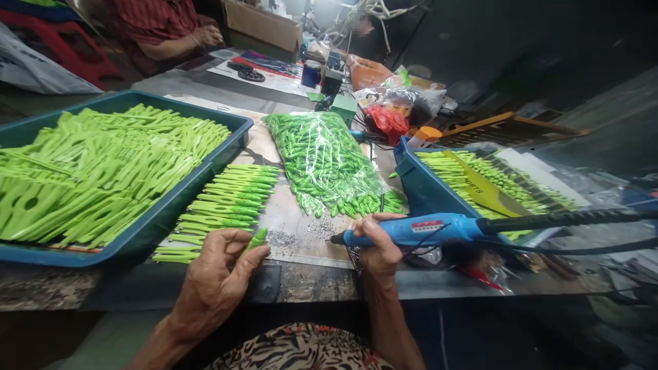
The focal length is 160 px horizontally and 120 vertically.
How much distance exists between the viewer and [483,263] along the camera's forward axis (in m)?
0.34

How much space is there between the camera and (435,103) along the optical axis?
2.380ft

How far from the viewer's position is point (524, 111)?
3.07 m

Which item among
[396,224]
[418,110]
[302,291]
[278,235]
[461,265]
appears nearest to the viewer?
[396,224]

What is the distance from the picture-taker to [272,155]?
0.45 metres

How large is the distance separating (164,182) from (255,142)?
26.8 cm

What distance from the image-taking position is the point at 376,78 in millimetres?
1357

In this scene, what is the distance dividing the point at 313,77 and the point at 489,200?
101.0cm

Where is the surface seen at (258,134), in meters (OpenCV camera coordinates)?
(-0.202, -0.208, 0.495)

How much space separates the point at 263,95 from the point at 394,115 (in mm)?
581

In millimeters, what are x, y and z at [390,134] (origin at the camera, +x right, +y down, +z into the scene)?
(308, -315, 750)

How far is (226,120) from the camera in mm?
428

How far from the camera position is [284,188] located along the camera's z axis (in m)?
0.39

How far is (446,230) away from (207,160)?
0.37 metres

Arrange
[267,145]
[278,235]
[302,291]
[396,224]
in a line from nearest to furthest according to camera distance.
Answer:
[396,224] < [302,291] < [278,235] < [267,145]

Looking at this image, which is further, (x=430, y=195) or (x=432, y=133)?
(x=432, y=133)

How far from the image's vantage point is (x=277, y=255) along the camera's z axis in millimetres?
280

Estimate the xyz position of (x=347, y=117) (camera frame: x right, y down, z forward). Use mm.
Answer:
(86, -335, 596)

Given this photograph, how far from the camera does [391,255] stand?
178 mm

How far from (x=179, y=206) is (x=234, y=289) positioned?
21.3 centimetres

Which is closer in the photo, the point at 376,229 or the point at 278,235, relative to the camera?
the point at 376,229

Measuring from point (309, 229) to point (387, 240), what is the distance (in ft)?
0.60
